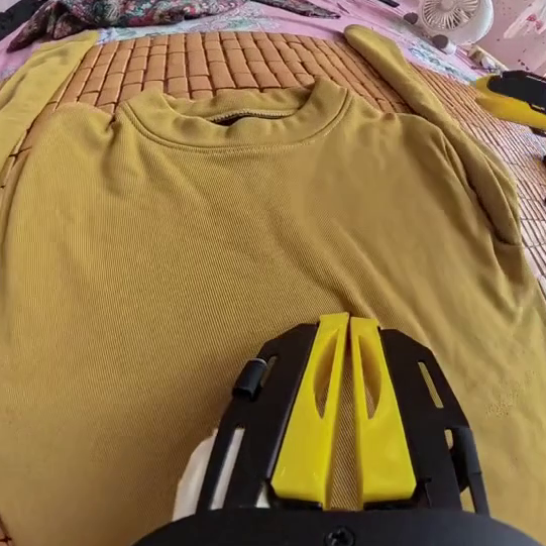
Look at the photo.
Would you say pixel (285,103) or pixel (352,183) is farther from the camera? pixel (285,103)
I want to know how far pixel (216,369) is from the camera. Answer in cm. 12.4
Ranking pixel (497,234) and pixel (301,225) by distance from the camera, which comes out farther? pixel (497,234)
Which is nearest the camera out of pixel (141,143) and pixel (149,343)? pixel (149,343)
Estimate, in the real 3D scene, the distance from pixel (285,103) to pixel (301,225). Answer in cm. 13.1
